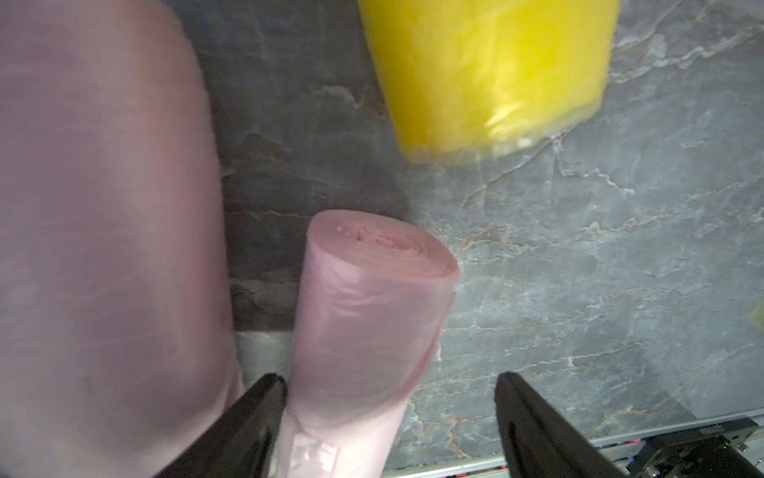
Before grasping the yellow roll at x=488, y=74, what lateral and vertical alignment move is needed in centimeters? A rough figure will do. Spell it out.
right two centimetres, up nine centimetres

